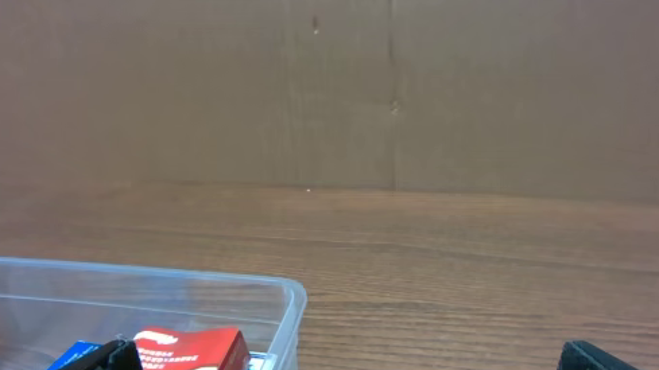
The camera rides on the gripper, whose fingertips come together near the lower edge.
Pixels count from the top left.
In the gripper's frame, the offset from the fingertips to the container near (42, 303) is 24 cm to the left, 14 cm down and 20 cm forward.
